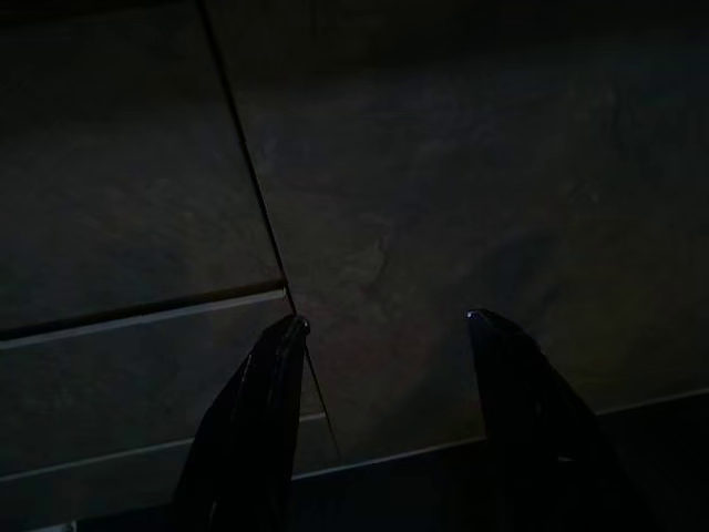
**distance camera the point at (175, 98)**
8.0 in

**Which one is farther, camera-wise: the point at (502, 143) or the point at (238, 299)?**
The point at (238, 299)

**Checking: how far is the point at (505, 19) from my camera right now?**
7.8 in

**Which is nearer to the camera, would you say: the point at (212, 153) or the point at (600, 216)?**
The point at (212, 153)

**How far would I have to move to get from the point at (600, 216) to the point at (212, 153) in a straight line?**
9.8 in

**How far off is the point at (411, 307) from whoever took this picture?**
13.5 in

